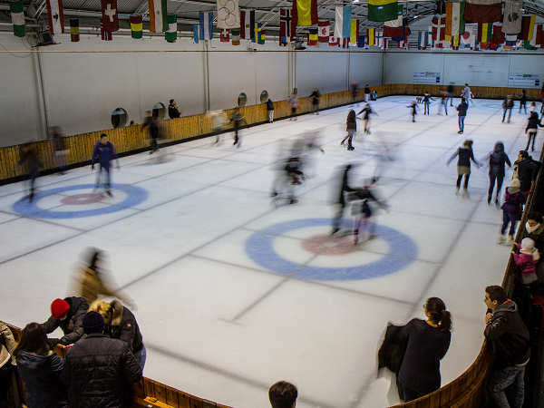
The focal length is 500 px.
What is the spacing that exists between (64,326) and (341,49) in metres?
36.8

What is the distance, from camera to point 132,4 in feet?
63.7

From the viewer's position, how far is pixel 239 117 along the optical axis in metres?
19.8

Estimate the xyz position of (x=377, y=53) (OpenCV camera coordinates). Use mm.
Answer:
(9679, -13833, 46250)

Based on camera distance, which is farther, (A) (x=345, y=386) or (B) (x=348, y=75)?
(B) (x=348, y=75)

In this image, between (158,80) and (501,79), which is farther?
(501,79)

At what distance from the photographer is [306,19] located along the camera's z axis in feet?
54.1

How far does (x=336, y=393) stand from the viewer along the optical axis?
5.67 m

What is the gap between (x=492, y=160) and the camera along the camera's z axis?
12.0 meters

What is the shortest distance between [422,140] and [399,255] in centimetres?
1355

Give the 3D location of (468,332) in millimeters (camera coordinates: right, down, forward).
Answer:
(2671, 1746, 6867)

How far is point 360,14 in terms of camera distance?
35.2m

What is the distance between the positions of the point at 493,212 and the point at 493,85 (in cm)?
3483

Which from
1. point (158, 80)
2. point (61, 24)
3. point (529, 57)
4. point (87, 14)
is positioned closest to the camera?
point (61, 24)

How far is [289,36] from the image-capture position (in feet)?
68.6

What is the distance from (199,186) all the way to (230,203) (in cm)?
207

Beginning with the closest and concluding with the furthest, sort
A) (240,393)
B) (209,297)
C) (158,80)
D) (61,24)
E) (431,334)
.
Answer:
(431,334) → (240,393) → (209,297) → (61,24) → (158,80)

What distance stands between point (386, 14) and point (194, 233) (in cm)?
806

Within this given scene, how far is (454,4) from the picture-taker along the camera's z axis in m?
19.5

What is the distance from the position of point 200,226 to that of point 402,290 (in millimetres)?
4954

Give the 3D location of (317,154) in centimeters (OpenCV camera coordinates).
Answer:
(171, -184, 1884)

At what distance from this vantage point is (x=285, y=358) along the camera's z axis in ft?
20.9

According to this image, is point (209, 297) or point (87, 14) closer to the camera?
point (209, 297)
